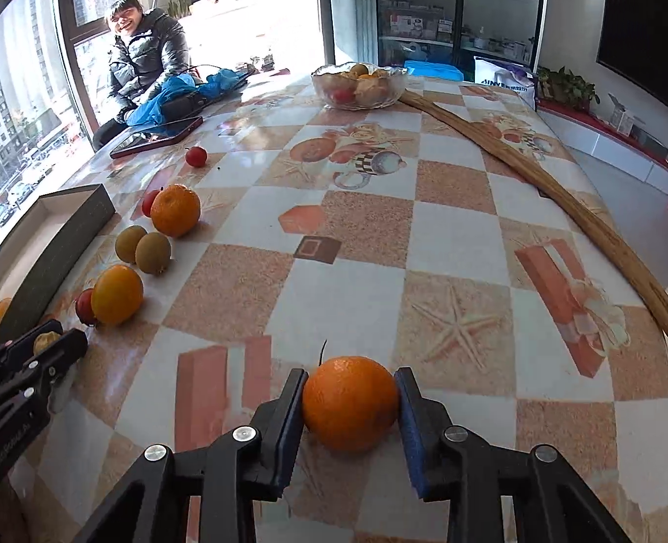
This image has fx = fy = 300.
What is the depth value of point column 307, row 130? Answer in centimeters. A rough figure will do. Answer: Approximately 30 centimeters.
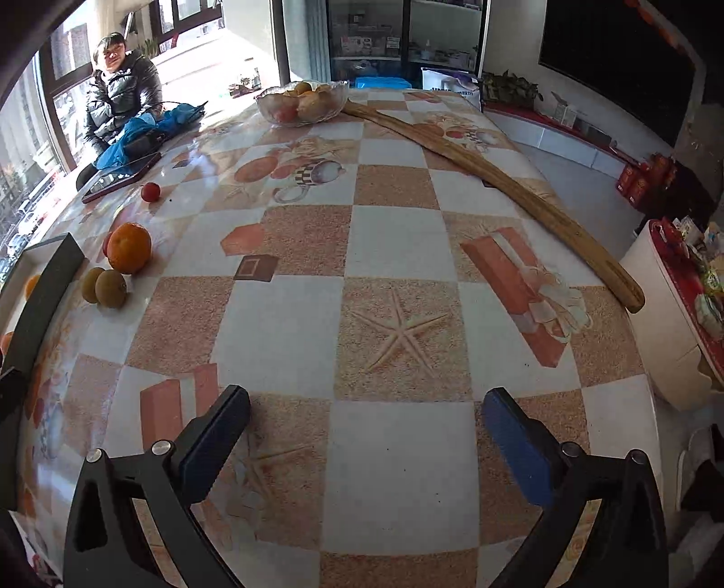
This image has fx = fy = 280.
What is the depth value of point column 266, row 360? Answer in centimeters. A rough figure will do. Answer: Approximately 12 centimeters.
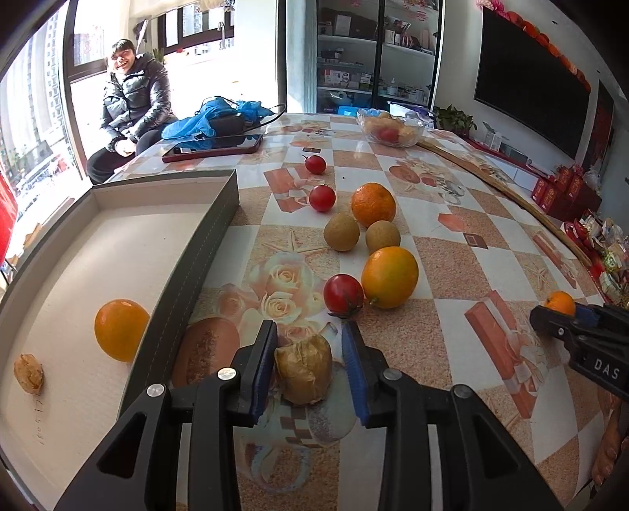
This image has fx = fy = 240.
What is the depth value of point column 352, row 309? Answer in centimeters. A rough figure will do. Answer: Approximately 13 centimeters.
